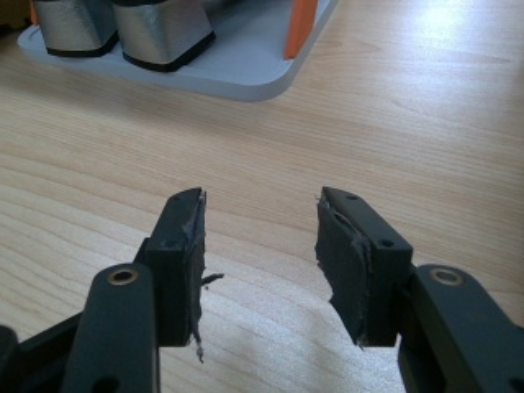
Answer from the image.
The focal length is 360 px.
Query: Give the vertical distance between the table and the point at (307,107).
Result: Its height is 0.0cm.
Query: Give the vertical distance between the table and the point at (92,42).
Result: Its height is 2.2cm.
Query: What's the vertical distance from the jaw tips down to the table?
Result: I'd estimate 5.0cm.
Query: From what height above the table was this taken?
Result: It's 14.5cm up.
